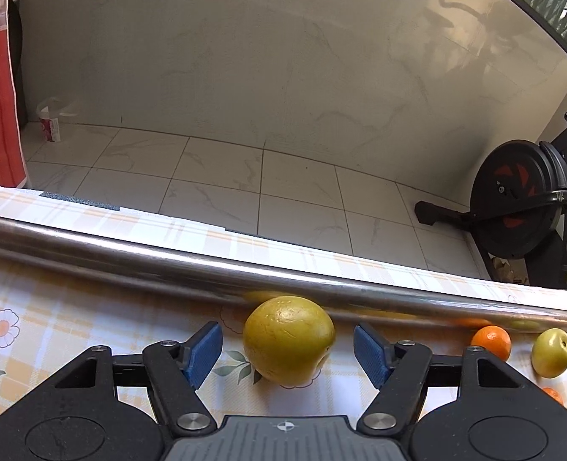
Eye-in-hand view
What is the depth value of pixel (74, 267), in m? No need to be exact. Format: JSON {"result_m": 0.16}
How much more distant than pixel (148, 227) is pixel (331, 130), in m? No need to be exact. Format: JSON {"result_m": 0.94}
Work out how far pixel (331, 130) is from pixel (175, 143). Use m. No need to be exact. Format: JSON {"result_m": 0.59}
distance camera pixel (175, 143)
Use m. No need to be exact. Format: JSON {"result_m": 1.12}
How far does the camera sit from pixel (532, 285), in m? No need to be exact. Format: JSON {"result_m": 0.83}
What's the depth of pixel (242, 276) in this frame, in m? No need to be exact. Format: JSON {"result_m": 0.18}
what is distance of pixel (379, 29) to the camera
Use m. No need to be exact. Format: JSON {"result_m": 0.87}
